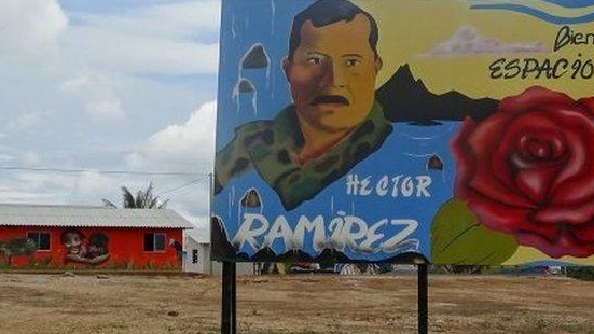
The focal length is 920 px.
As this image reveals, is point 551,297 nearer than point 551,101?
No

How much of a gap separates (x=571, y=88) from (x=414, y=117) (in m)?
1.54

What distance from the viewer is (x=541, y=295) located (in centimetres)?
3519

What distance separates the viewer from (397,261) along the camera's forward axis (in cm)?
875

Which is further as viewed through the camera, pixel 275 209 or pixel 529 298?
pixel 529 298

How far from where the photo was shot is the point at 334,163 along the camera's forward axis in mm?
8980

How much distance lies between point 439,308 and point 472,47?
19.3m

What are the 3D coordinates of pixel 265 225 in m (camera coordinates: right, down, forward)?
(-0.30, 0.57, 8.94)

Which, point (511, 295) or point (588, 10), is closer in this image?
point (588, 10)

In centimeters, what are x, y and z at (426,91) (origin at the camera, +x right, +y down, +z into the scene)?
(126, -74, 895)

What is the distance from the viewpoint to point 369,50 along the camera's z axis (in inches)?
356

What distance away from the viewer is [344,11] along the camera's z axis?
9.09 meters

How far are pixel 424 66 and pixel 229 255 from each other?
2.65 metres

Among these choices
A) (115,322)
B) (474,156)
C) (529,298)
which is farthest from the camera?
(529,298)

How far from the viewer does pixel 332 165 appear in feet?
29.5

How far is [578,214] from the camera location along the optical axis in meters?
8.70

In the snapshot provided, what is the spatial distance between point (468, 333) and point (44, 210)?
117 ft

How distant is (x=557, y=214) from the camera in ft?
28.6

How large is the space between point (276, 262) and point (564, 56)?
11.3ft

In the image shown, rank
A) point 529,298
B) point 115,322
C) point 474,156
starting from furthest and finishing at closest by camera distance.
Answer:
point 529,298 > point 115,322 > point 474,156

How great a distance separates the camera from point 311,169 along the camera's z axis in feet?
29.5

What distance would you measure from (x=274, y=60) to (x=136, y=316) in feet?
46.5

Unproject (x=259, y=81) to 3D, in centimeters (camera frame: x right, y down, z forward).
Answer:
(-37, -85, 914)
